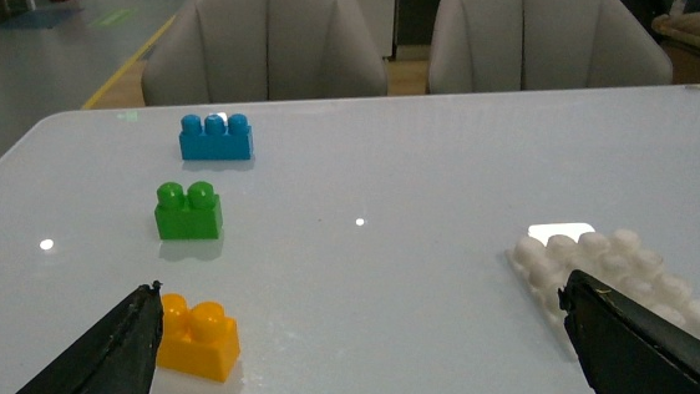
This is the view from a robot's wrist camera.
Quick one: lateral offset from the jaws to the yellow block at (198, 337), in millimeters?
86 mm left, roughly.
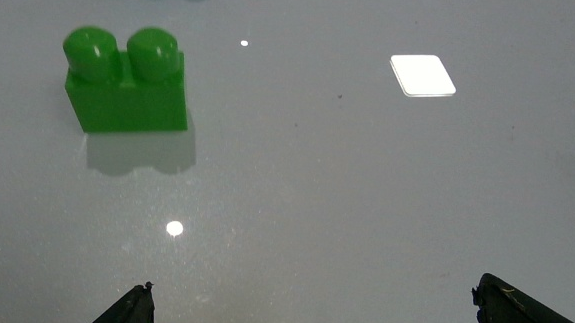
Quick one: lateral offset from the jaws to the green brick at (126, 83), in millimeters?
86 mm left, roughly.
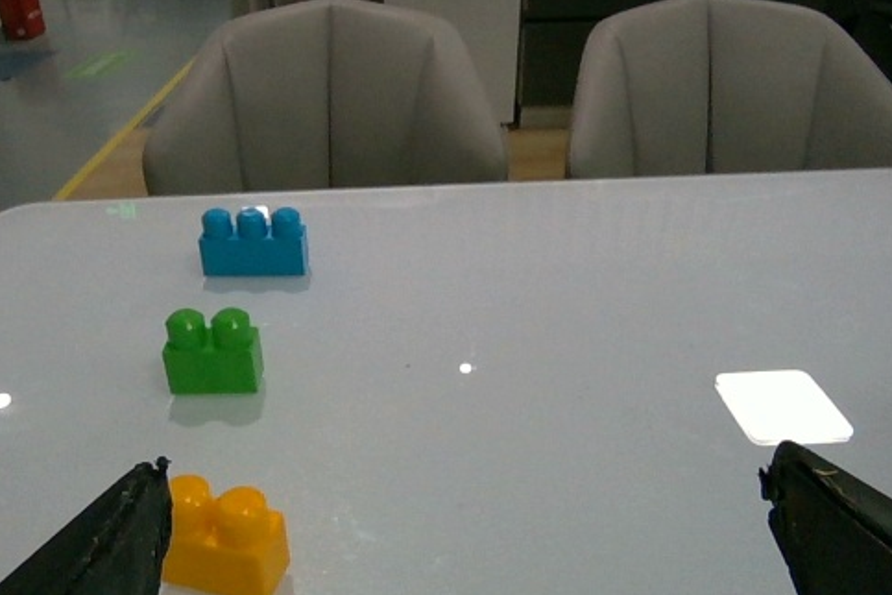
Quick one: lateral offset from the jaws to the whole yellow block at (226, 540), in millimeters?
86 mm left, roughly.
